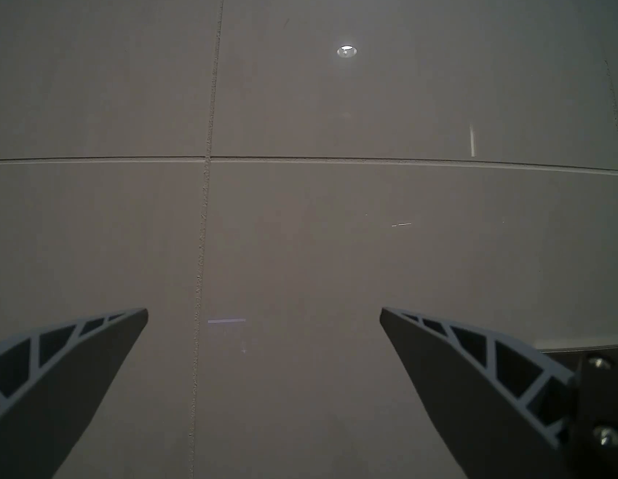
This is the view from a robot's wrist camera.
1. what's the real distance pixel column 517, row 130 to pixel column 207, row 26
Looks like 9 inches.
2. Pixel column 181, row 113 to pixel column 11, row 8, how far?
Roughly 9 inches.
3. Given 4.4 inches, is pixel column 199, row 15 nearer the camera than that?
no
4. How far is pixel column 396, row 445 to pixel column 199, row 15?
They're about 13 inches apart.
5. Less than 5 inches between the lens and pixel column 181, row 113?
no
6. What distance is pixel column 517, row 130 from the camera at?
That's 9 inches.
